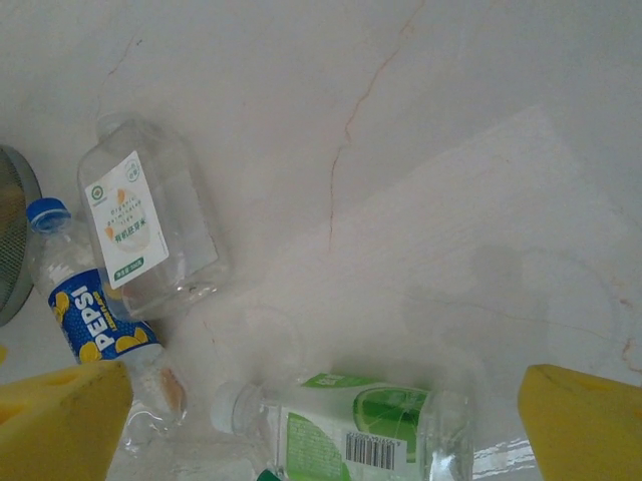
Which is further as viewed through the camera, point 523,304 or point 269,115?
point 269,115

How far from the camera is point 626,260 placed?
0.687 ft

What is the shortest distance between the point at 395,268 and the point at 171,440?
23.6 centimetres

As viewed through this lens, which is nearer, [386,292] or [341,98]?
[386,292]

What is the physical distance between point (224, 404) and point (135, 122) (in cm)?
21.1

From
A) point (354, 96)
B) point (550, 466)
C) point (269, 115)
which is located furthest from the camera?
point (269, 115)

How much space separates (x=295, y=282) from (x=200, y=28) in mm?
235

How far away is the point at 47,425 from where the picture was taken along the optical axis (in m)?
0.068

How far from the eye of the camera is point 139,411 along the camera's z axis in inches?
10.96

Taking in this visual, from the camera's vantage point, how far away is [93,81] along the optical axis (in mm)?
388

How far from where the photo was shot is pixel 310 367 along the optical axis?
10.95 inches

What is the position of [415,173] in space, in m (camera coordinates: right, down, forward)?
(0.063, -0.044, 0.257)

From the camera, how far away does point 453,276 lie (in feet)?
0.799

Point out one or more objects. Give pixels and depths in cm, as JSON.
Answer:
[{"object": "green-labelled bottle", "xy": [361, 426], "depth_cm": 20.5}]

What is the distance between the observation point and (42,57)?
423mm

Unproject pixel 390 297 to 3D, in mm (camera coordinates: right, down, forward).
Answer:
(47, 37, 259)

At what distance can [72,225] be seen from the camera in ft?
1.140

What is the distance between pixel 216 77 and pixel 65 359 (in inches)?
11.98
